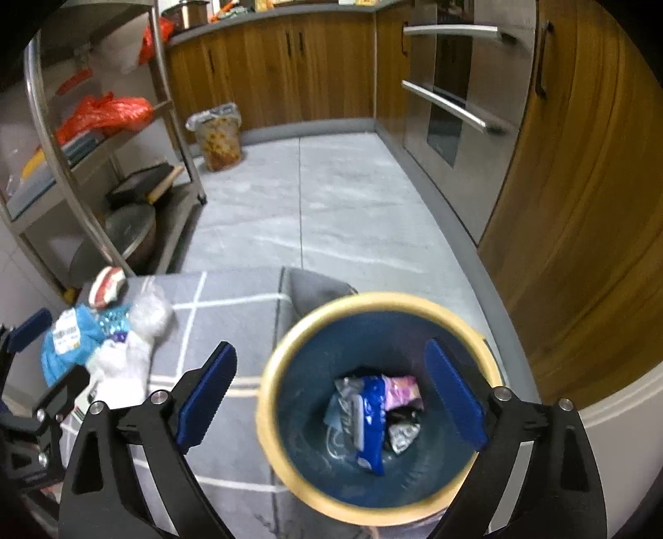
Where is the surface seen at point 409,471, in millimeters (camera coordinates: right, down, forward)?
(111, 288, 275)

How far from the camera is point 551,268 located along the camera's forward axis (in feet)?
1.031

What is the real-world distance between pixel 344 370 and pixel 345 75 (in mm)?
1372

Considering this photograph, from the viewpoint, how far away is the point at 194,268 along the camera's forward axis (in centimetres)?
71.0

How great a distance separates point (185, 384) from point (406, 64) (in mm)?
1077

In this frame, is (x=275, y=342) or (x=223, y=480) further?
(x=275, y=342)

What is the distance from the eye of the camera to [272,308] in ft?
1.092

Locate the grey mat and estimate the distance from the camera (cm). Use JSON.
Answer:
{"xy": [232, 315], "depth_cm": 33.0}

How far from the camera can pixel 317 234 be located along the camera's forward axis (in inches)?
30.50

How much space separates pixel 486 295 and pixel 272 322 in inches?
20.15

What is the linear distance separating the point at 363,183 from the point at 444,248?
0.427 meters

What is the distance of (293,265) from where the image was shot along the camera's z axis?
2.298 ft

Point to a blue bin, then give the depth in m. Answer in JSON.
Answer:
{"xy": [286, 357], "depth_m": 0.260}

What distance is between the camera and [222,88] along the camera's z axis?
0.999 metres

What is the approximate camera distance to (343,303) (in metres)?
0.297

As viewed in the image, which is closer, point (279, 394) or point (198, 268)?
point (279, 394)

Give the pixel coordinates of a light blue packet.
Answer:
[71, 336]

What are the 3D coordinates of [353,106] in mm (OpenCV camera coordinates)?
(114, -932, 1205)

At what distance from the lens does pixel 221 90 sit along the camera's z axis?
3.305 feet

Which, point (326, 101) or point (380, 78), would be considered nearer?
point (380, 78)
